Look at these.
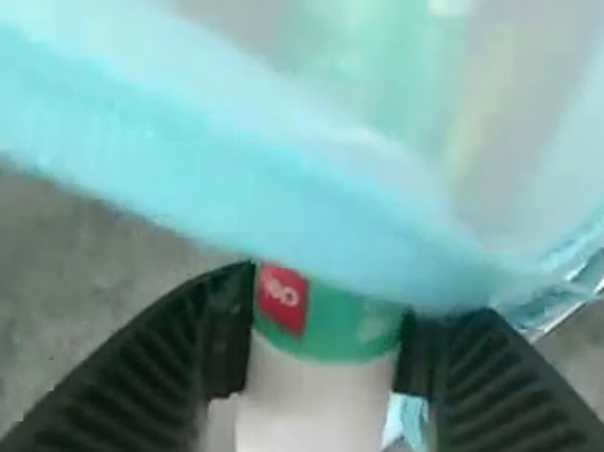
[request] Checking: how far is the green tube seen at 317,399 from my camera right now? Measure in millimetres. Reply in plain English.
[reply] It's roughly 124 millimetres from the lens.
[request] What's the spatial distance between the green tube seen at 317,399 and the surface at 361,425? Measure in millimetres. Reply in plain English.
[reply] Just about 10 millimetres.
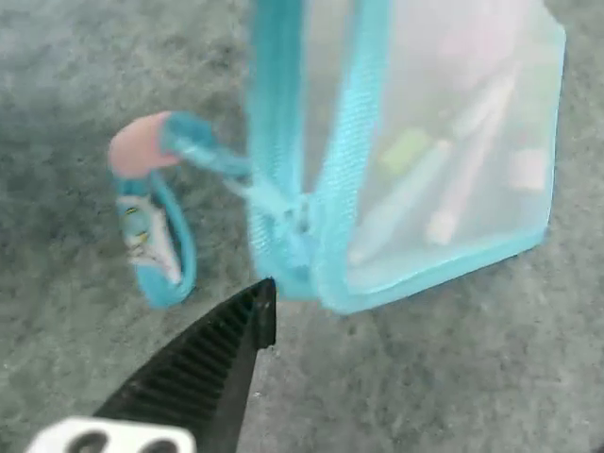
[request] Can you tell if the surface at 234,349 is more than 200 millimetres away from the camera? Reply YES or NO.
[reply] NO
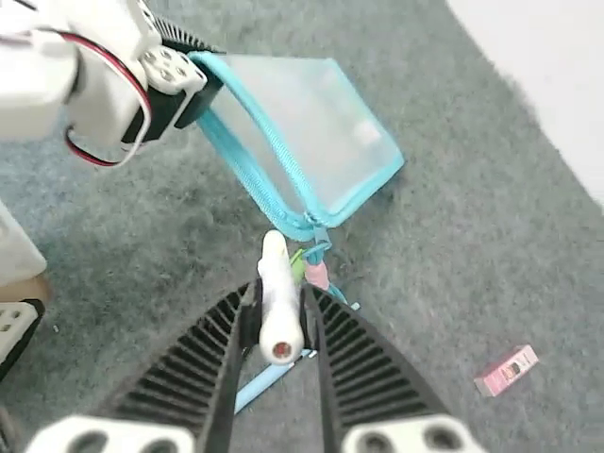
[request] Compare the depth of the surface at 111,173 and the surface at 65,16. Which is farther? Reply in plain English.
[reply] I'd go with the surface at 111,173.
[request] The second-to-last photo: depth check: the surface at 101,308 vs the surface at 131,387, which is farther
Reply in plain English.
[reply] The surface at 101,308, it's more distant.
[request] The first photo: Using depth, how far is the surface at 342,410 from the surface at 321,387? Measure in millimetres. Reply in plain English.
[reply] 6 millimetres
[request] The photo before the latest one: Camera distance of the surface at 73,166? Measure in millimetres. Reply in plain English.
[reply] The camera is 193 millimetres from the surface at 73,166.
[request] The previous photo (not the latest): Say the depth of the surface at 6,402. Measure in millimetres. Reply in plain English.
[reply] About 181 millimetres from the camera.
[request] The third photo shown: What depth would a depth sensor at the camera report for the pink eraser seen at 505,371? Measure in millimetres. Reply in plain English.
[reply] Around 371 millimetres.
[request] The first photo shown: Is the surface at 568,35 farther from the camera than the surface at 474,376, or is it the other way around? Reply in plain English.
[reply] Looks like the surface at 568,35.
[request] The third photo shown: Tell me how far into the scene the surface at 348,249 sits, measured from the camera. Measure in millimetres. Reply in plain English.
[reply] Maybe 370 millimetres.
